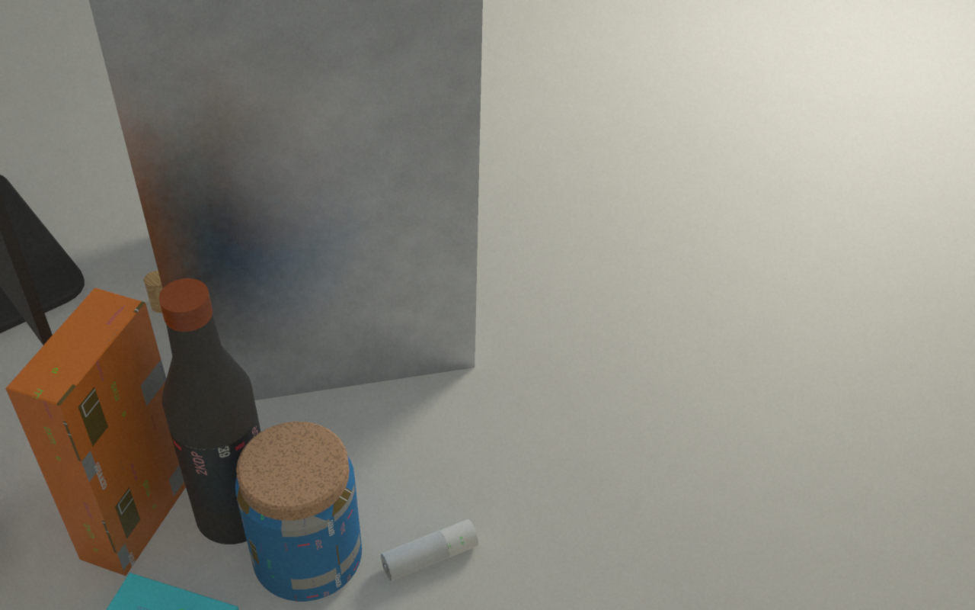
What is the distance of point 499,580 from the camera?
31.95 inches

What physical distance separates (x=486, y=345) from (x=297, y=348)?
0.173 m

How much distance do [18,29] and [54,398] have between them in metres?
0.810

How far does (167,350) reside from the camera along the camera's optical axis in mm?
964

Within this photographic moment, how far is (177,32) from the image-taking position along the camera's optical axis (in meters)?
0.679

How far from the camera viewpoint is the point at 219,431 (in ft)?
2.419

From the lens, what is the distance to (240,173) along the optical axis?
76.3 centimetres

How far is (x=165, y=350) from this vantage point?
0.964 metres

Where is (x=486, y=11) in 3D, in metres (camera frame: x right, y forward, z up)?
(-0.001, 1.376, 0.364)

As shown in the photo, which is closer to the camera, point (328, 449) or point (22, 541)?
point (328, 449)

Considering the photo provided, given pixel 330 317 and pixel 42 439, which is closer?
pixel 42 439

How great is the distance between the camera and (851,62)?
4.303 feet

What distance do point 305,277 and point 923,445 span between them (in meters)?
0.518

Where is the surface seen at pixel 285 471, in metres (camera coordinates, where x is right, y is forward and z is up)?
(-0.134, 0.735, -0.110)

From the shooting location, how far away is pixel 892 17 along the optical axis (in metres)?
1.386

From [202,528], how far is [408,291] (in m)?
0.237

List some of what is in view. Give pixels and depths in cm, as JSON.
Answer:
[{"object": "battery", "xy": [429, 550], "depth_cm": 80.6}, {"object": "bottle", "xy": [206, 409], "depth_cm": 72.5}]
